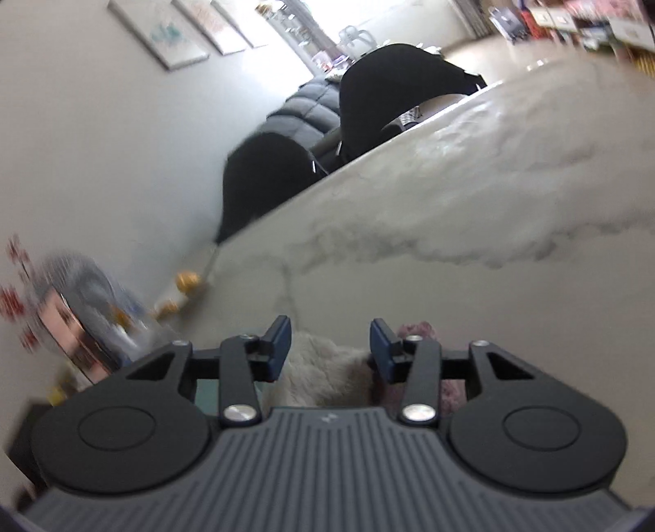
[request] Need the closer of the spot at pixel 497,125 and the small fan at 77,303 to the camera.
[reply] the spot at pixel 497,125
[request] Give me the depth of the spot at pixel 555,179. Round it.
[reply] 18 cm
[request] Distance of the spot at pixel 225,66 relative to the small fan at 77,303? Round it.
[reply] 198 cm
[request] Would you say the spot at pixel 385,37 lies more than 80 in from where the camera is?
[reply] yep
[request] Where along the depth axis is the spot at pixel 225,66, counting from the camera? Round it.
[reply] 174 cm
